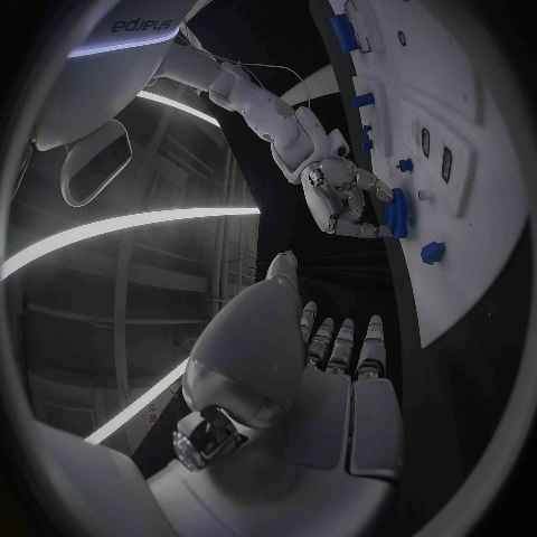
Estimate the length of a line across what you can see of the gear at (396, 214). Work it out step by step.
Physical span ≈ 6.4 cm
Edge pixels: (396, 188), (396, 238)
Apparent span = 238 − 188 = 50 px
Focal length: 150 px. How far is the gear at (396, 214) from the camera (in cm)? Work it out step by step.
Distance = focal length × physical span ÷ apparent span = 150 × 6.4 ÷ 50 = 19.2 cm
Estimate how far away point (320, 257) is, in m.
1.150
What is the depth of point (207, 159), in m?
2.524
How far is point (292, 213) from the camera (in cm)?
141.5
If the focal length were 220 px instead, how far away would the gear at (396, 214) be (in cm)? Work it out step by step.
Distance = focal length × physical span ÷ apparent span = 220 × 6.4 ÷ 50 = 28.2 cm
